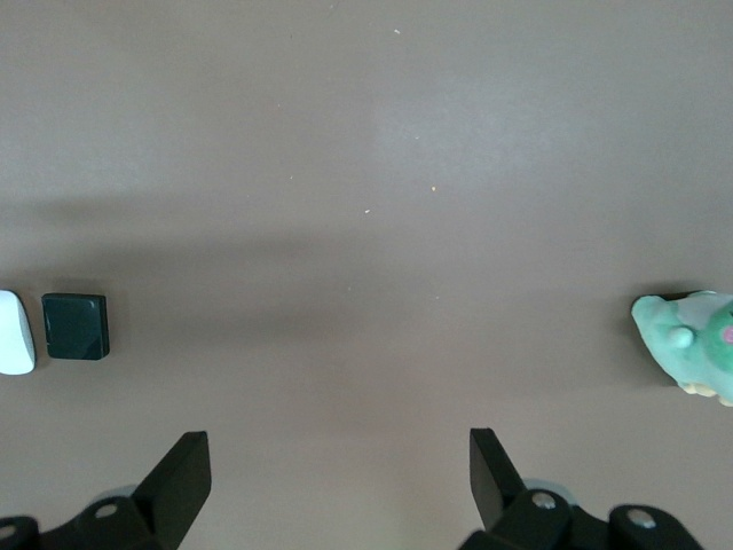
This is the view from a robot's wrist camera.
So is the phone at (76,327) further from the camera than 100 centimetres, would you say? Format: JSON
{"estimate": false}
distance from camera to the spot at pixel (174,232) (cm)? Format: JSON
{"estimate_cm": 54.3}
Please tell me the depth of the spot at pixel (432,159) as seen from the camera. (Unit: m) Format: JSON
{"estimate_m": 0.519}
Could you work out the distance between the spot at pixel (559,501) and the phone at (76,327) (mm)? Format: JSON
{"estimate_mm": 615}
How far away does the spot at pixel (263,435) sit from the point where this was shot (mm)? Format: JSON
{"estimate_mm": 601}
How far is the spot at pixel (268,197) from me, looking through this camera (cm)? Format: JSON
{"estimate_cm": 53.2}
